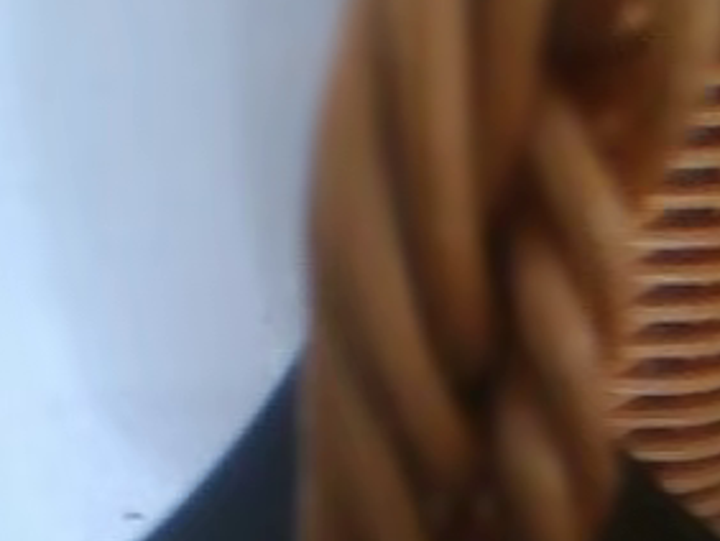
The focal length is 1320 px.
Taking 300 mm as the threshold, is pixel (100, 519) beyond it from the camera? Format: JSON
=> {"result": false}
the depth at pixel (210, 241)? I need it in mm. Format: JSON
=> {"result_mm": 172}
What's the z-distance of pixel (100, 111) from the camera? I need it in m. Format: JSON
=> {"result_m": 0.160}
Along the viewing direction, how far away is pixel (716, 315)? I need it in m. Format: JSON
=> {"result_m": 0.167}
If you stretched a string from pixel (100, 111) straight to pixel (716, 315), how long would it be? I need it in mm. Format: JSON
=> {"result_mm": 81}
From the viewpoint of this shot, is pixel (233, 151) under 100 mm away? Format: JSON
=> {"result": false}
